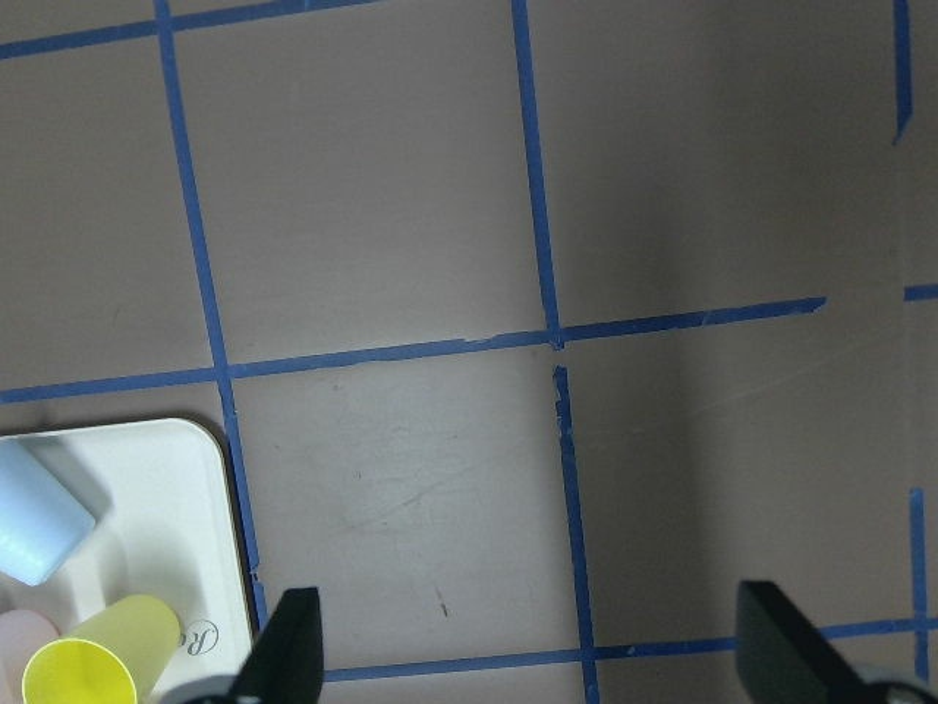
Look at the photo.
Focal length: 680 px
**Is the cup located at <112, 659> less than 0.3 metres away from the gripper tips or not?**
No

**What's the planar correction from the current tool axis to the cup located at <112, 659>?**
Left by 0.270 metres / down by 0.193 metres

